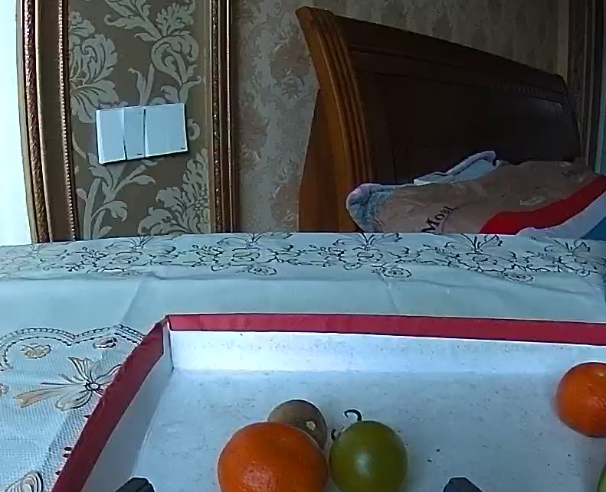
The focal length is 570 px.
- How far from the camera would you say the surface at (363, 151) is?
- approx. 1263 mm
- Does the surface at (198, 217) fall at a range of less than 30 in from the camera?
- no
